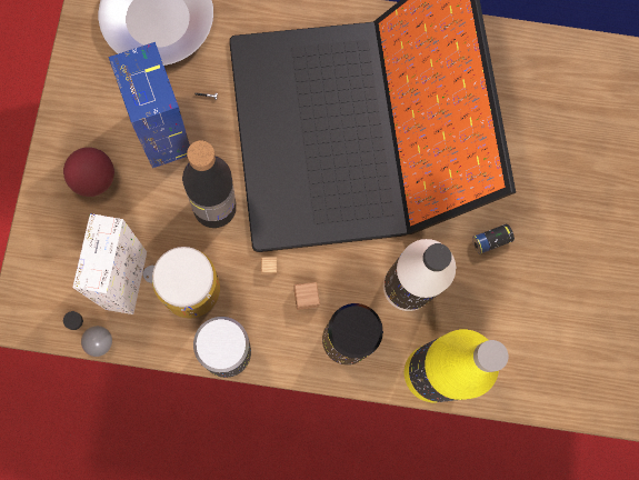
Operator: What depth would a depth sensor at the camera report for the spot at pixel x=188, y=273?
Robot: Approx. 39.1 inches.
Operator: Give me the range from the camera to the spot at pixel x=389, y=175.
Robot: Approx. 44.5 inches.
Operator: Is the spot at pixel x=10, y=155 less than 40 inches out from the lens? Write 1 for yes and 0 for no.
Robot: 0
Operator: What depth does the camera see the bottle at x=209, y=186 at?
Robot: Approx. 37.4 inches.
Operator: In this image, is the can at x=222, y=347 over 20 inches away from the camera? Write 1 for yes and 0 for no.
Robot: 1
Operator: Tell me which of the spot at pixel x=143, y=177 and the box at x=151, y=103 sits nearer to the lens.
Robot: The box at x=151, y=103.
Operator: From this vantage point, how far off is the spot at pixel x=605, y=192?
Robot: Approx. 45.5 inches.
